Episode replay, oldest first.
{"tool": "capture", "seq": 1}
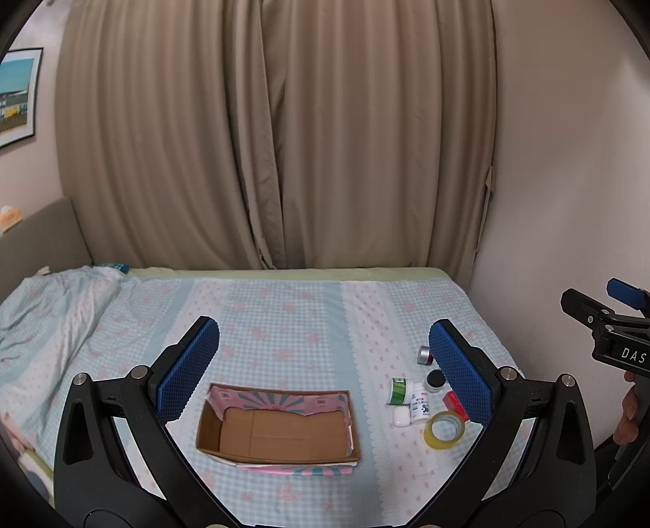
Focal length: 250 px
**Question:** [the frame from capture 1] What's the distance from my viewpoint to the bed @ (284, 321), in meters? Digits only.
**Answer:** 0.849

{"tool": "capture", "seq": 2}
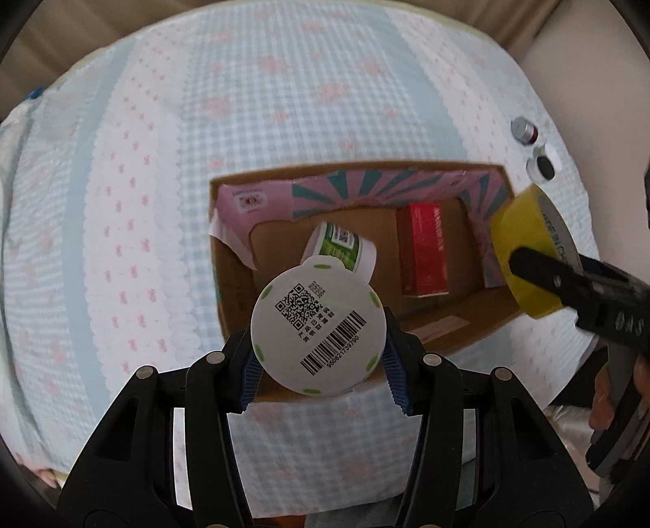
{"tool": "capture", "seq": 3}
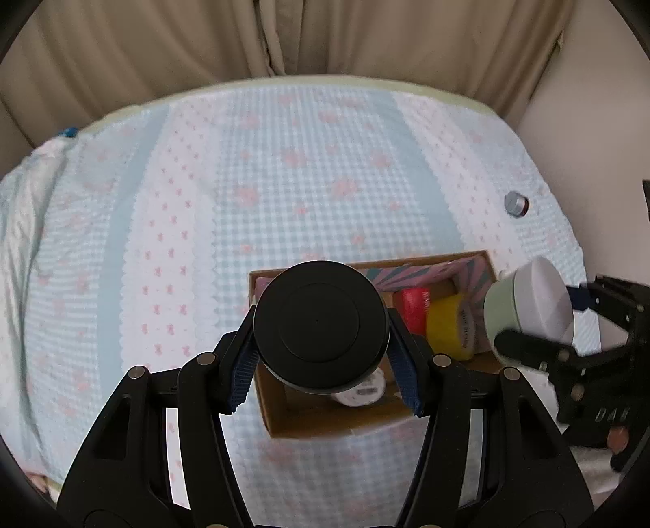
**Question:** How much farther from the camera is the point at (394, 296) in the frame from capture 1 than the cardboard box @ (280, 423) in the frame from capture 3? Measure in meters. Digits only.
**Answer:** 0.724

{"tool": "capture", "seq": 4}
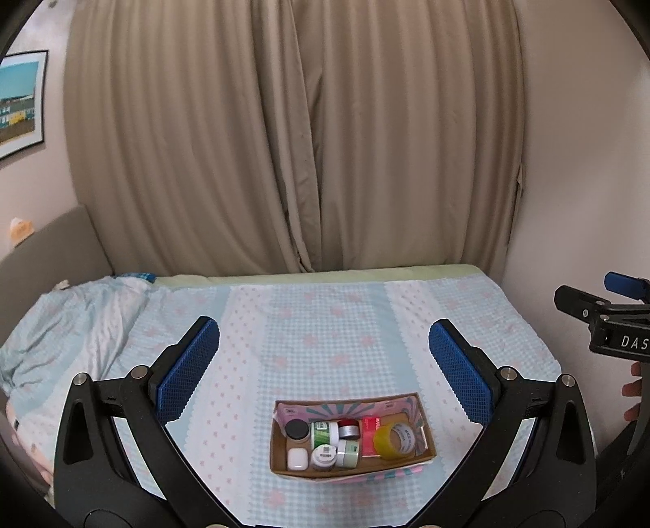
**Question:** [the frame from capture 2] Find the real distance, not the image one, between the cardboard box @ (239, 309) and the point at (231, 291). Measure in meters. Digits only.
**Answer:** 0.019

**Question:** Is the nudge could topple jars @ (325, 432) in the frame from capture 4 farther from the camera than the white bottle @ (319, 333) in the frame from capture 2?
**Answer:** Yes

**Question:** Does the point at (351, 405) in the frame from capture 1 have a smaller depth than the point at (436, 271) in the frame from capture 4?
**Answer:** Yes

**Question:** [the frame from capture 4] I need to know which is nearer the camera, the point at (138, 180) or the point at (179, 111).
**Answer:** point at (179, 111)

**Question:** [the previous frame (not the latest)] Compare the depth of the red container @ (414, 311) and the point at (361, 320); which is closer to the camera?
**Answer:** point at (361, 320)

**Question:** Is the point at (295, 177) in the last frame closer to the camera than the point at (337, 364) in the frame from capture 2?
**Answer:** No

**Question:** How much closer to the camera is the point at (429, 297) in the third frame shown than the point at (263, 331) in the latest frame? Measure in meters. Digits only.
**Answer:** 0.444

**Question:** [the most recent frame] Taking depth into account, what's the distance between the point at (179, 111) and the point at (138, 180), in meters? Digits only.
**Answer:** 0.382

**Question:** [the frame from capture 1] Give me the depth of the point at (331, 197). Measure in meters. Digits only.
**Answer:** 0.925

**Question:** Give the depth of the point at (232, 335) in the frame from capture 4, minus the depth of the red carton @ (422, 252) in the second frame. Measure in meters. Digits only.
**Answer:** 0.515

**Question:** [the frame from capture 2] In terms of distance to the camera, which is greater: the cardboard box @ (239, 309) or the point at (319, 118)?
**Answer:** point at (319, 118)

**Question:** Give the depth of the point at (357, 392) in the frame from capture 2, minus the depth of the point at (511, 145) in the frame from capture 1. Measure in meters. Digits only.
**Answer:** -0.484

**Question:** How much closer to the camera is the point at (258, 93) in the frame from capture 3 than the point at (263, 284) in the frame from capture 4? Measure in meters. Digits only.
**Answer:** 0.496

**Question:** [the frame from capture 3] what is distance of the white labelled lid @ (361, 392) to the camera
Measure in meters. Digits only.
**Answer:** 0.223

